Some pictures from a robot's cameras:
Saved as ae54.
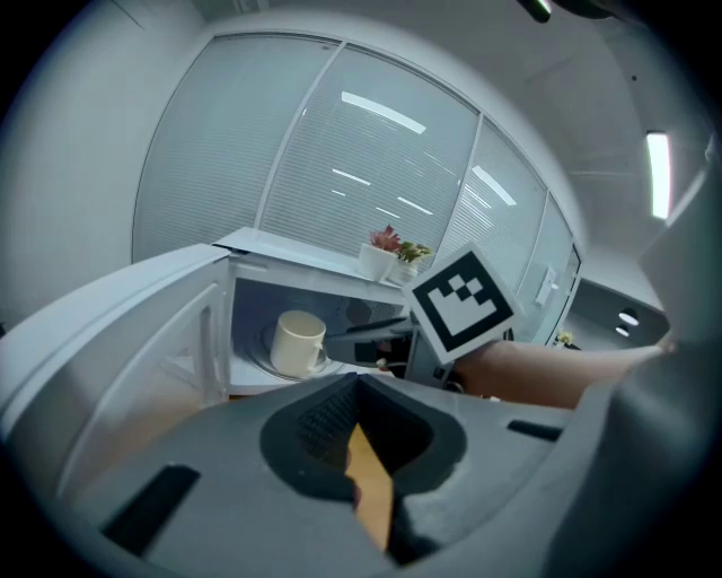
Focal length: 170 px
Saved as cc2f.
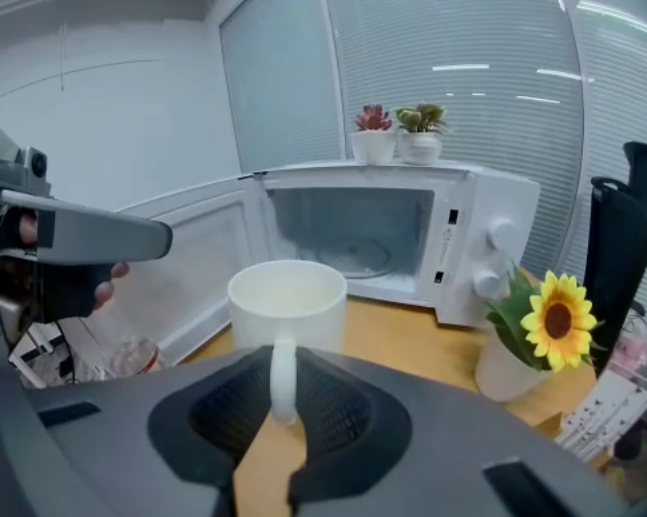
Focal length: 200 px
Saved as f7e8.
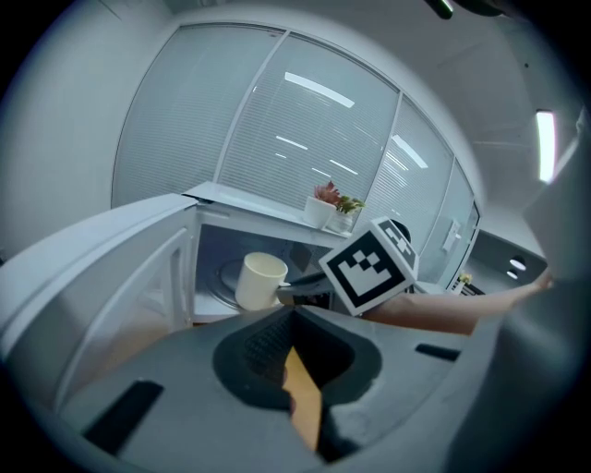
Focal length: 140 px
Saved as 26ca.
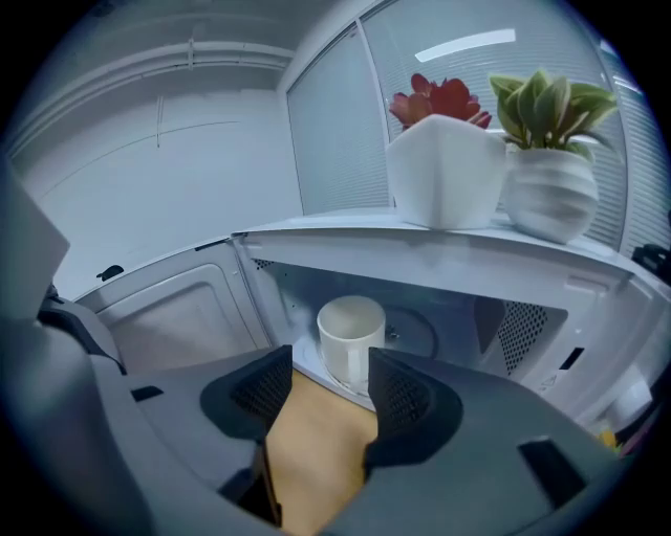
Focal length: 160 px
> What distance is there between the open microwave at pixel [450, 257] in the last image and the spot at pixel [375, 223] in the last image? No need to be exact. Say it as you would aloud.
Four centimetres.
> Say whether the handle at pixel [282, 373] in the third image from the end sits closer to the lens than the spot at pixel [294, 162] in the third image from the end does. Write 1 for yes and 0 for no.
1
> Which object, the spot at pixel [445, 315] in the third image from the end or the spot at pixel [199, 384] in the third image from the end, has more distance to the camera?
The spot at pixel [445, 315] in the third image from the end.
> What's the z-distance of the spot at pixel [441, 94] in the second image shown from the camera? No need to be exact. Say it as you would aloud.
Sixty-four centimetres.
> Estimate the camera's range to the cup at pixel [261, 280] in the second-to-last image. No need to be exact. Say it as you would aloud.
Twenty-three centimetres.
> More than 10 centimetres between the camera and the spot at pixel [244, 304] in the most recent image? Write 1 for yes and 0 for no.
1
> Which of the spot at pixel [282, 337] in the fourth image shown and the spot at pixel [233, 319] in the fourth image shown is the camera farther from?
The spot at pixel [282, 337] in the fourth image shown.
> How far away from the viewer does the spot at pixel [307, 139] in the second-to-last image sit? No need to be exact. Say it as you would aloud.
Eighty-three centimetres.
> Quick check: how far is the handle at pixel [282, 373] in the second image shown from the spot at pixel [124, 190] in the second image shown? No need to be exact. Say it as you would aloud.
One hundred seventy-nine centimetres.
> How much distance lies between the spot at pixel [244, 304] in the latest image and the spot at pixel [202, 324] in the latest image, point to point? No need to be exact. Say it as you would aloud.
Six centimetres.
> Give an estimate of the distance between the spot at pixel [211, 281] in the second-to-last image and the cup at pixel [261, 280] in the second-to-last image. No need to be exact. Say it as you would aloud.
Sixteen centimetres.
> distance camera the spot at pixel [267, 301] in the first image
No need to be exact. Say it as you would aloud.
Forty-four centimetres.
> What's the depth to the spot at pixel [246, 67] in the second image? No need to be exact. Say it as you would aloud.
One hundred eight centimetres.
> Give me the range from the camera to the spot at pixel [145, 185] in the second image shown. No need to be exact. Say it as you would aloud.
One hundred twelve centimetres.
